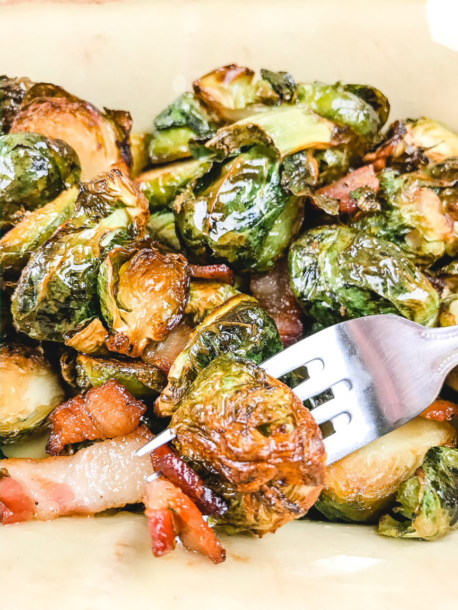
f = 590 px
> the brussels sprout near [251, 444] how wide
Best guess: 3.4 centimetres.
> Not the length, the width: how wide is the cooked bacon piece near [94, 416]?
My estimate is 1.1 centimetres.
